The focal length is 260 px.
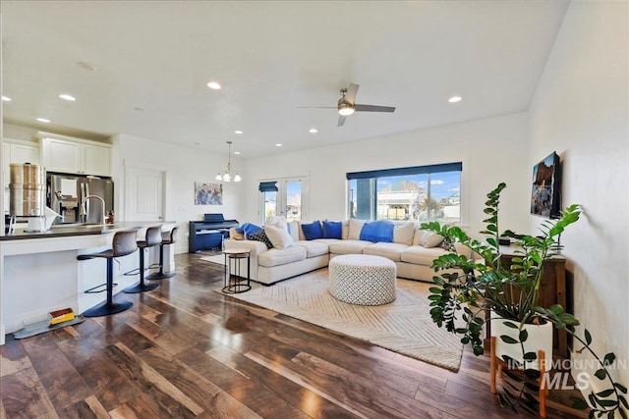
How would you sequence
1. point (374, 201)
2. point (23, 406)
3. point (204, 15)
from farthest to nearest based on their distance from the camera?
point (374, 201) > point (204, 15) > point (23, 406)

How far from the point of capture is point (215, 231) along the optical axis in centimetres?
701

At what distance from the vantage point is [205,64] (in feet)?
8.98

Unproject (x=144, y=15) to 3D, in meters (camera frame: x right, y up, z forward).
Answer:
(-1.35, 1.55, 2.04)

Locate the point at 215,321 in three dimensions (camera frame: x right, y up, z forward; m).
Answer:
(-1.02, -1.16, 2.65)

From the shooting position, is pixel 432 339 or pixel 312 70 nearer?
pixel 432 339

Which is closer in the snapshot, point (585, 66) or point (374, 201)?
point (585, 66)

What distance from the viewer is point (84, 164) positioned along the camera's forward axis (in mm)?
5211

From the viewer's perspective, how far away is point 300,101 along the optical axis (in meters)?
3.70

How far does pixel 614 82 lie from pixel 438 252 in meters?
3.05

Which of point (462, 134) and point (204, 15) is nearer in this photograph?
point (204, 15)

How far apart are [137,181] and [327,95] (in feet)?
15.5

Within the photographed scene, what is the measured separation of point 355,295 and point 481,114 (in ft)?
12.0

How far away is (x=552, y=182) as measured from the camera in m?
2.31

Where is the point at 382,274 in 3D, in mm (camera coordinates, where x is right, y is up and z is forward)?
(840, -798, 3152)

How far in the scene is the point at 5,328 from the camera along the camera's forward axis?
7.57 ft

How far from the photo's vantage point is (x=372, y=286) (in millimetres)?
3131

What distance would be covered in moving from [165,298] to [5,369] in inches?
57.5

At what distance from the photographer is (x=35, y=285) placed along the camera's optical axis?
99.7 inches

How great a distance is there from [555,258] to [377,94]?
2.63 metres

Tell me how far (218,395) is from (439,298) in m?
1.53

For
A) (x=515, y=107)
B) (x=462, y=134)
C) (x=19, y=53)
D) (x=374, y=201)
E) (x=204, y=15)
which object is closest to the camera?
(x=204, y=15)

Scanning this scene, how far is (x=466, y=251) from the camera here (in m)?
4.23
